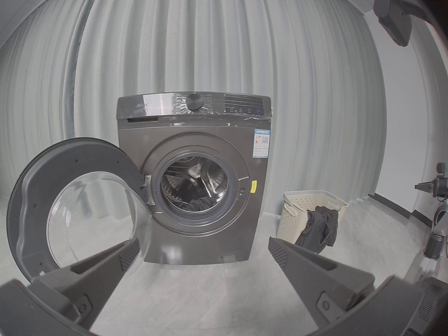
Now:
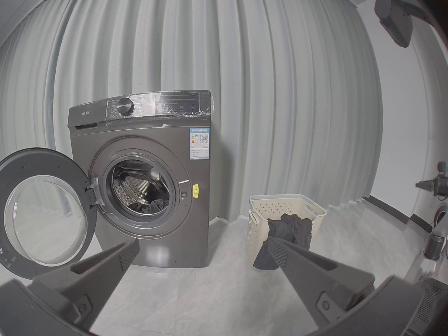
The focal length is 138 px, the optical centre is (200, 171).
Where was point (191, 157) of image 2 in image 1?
[254, 155]
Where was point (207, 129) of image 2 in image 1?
[268, 131]
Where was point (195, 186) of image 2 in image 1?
[254, 182]
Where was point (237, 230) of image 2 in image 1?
[265, 225]
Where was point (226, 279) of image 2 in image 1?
[267, 270]
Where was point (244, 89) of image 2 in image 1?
[274, 94]
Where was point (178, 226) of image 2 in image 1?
[231, 221]
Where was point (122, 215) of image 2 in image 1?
[174, 214]
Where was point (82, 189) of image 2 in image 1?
[138, 188]
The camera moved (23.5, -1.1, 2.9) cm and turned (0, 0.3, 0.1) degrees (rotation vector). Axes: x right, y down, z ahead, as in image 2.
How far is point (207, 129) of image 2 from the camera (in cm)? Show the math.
In image 1: (268, 131)
Lens distortion: too large to triangulate
Depth by eye ≈ 46.0 cm
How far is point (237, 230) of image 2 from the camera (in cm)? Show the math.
In image 1: (265, 225)
Lens distortion: too large to triangulate
Depth by eye ≈ 98.0 cm
